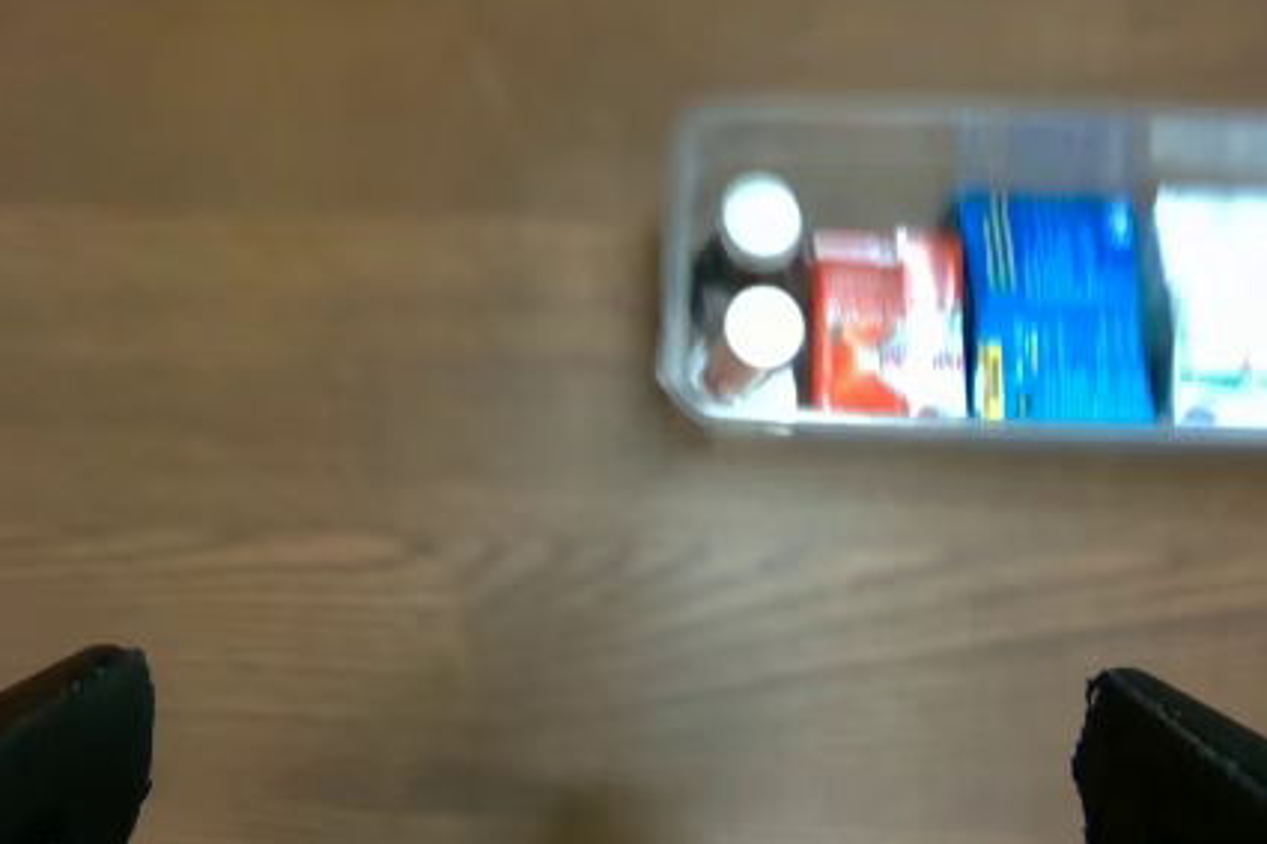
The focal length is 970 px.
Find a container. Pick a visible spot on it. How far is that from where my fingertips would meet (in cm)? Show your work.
Where the fingertips would meet: at (603, 703), depth ≈ 9.5 cm
Container: at (877, 159), depth ≈ 49.7 cm
Ahead = object depth − fingertip depth = 49.7 − 9.5 = 40.2 cm
Right of the fingertips ≈ 13.7 cm
Down from the fingertips ≈ -13.7 cm
Distance = √(ahead² + right² + down²) = √(40.2² + 13.7² + (-13.7)²) = 44.6 cm
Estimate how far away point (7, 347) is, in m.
0.486
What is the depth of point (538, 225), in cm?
49.4
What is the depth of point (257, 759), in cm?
43.9
